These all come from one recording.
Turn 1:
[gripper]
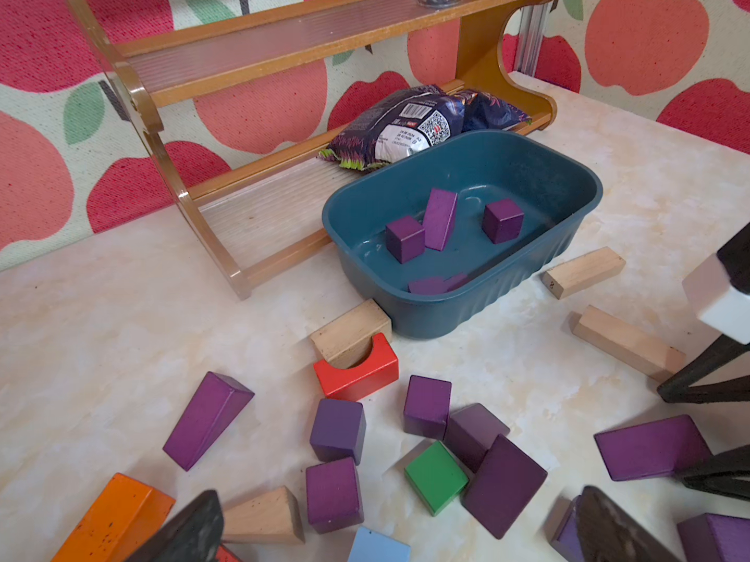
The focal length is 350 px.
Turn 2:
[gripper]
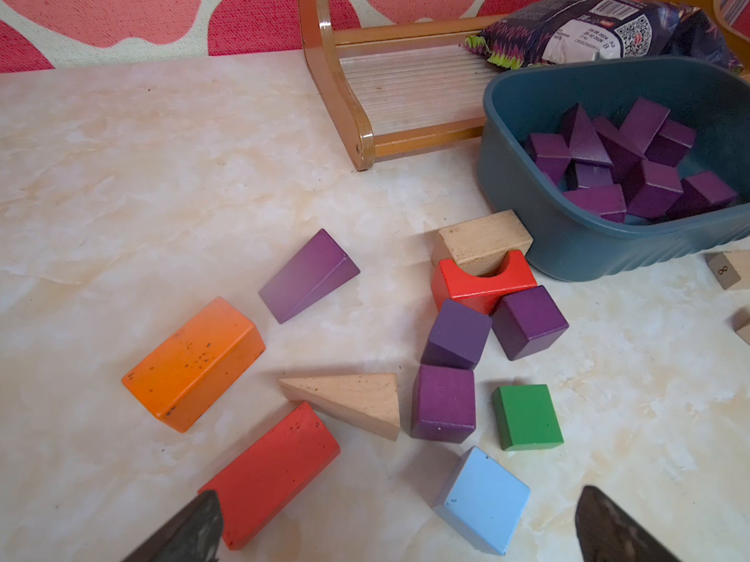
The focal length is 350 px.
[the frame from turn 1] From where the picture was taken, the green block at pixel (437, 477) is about 219 mm away.
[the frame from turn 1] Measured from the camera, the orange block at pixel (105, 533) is 194 mm away.
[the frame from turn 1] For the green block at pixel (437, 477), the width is 31 mm.
